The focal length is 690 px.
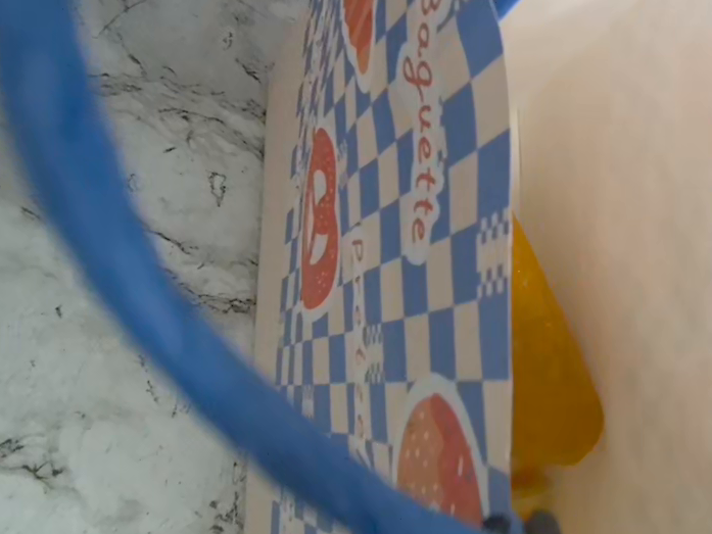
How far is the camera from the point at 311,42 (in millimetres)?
230

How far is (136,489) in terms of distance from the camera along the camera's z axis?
33.7cm

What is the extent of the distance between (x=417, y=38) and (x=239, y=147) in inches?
10.03

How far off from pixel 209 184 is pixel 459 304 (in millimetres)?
276

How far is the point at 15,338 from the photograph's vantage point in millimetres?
331

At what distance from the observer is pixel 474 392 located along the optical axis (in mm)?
91

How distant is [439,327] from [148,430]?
263 millimetres

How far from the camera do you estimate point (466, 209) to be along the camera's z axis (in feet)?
0.314

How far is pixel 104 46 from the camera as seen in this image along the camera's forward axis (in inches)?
13.80

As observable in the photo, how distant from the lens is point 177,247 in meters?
0.350

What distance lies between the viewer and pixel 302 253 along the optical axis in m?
0.210

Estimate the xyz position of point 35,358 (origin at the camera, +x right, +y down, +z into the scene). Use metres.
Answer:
(-0.129, 0.032, 0.332)

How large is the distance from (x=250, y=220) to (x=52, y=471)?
12.5 centimetres

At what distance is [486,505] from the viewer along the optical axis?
87 mm

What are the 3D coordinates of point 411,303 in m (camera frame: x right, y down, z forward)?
(0.010, 0.005, 0.116)

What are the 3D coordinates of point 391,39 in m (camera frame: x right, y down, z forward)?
(0.008, -0.042, 0.131)
